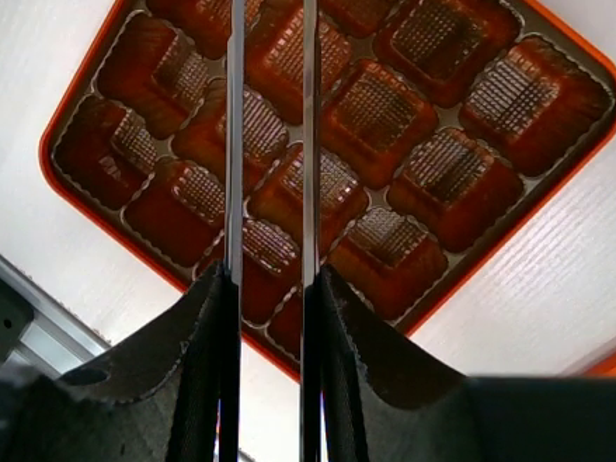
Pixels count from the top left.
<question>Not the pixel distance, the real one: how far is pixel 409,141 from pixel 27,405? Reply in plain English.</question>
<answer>I'd say 0.234 m.</answer>
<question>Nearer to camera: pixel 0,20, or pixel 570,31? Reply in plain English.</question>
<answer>It looks like pixel 570,31 is nearer.</answer>
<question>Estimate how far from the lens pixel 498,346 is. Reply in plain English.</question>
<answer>Estimated at 0.292 m.</answer>
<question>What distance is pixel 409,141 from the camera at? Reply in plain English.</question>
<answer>The camera is 0.253 m from pixel 409,141.</answer>
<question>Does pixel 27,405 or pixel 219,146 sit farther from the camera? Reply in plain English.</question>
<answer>Pixel 219,146 lies farther out.</answer>
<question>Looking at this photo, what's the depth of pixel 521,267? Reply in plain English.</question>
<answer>Roughly 0.276 m from the viewpoint.</answer>
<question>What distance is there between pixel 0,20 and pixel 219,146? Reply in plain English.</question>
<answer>approx 0.143 m</answer>
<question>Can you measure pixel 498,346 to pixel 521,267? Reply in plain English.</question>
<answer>Around 0.045 m, point to point.</answer>
